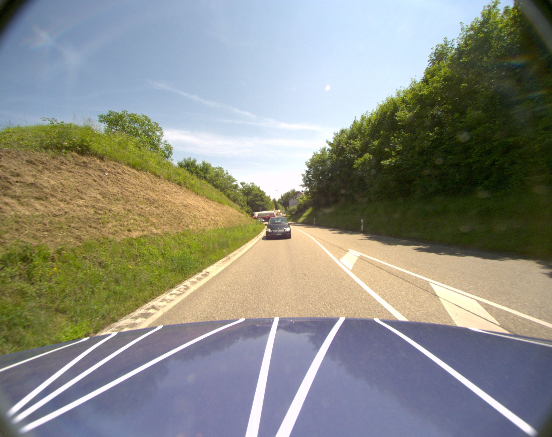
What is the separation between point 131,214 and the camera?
6029 mm

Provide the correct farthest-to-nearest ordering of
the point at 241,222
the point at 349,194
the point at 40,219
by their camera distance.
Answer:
1. the point at 349,194
2. the point at 241,222
3. the point at 40,219

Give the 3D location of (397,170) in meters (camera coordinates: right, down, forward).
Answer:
(9.25, -3.84, 14.85)

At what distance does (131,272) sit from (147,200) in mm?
4318

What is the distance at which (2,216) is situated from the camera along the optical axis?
334 cm

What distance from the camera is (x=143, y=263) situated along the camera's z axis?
462cm

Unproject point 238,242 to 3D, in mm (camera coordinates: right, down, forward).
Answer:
(-2136, 1229, 10725)

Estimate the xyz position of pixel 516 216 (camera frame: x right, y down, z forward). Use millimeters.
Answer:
(9895, -177, 8001)

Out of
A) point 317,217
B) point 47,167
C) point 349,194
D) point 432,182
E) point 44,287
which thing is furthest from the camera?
point 317,217

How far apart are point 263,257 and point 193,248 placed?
9.20 feet

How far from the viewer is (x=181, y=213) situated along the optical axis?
926 centimetres

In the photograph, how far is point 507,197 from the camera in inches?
354

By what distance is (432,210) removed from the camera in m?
12.2

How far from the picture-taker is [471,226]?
9350 mm

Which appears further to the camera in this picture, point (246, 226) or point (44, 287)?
point (246, 226)

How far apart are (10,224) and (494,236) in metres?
14.4

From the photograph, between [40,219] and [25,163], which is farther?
[25,163]

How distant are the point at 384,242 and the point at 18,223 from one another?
1292 cm

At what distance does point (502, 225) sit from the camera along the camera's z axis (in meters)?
8.28

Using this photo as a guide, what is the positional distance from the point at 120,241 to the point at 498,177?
15716 millimetres

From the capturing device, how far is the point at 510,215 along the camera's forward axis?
322 inches

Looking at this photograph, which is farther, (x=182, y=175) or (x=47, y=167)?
(x=182, y=175)

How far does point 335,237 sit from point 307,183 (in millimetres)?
26361
